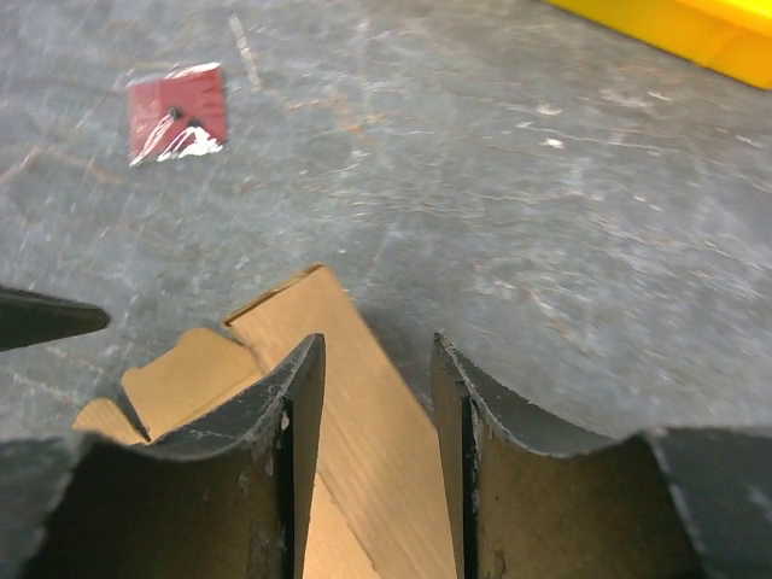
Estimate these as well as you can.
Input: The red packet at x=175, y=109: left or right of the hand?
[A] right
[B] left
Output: B
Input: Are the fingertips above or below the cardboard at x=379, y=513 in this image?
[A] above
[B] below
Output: A
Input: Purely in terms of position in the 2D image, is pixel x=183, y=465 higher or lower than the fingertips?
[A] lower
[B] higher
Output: A
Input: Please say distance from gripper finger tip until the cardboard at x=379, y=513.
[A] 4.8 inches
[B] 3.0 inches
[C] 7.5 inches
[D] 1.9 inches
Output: B
